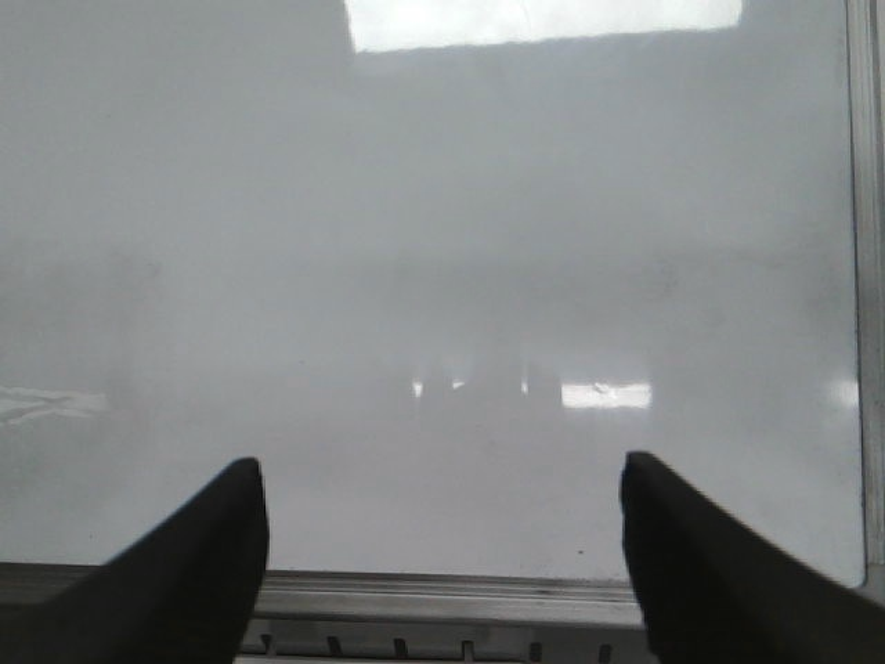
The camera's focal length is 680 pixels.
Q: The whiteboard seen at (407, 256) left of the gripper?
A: yes
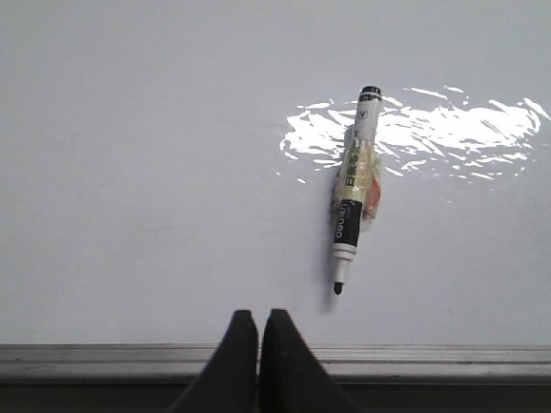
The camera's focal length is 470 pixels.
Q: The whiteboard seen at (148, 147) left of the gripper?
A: yes
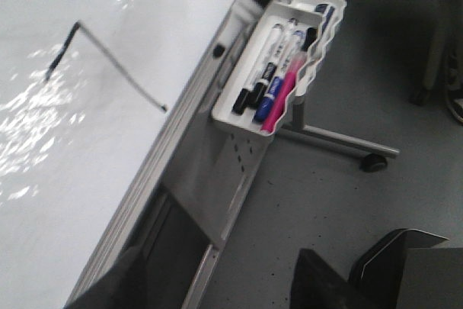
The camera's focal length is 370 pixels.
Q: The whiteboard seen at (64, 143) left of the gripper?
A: yes
